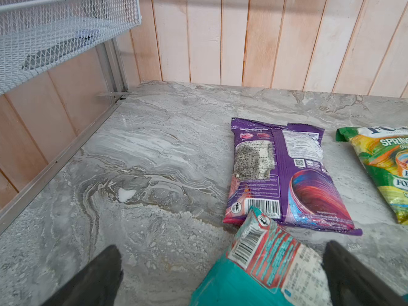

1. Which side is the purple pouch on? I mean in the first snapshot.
right
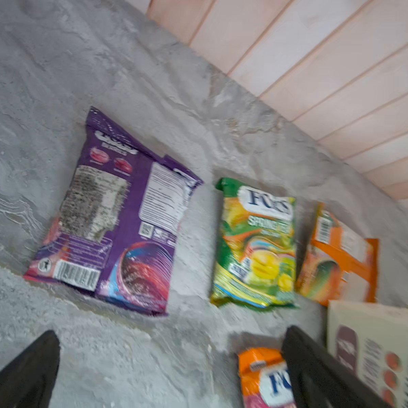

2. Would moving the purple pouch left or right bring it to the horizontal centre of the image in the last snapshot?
right
